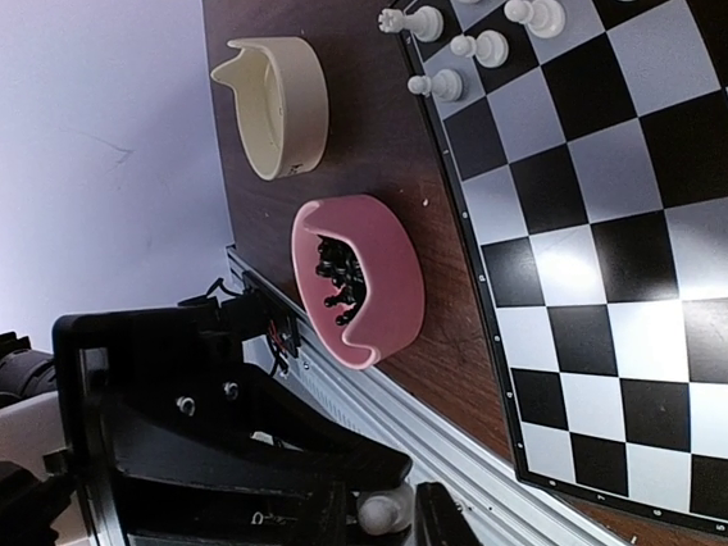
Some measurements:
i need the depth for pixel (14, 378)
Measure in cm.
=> Estimated at 15 cm.
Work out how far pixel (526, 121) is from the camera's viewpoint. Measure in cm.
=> 16 cm or so.
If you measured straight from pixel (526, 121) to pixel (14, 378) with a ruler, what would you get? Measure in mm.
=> It comes to 246 mm.
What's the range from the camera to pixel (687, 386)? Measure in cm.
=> Roughly 12 cm from the viewpoint.
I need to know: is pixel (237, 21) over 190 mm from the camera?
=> Yep
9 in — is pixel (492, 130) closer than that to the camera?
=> Yep
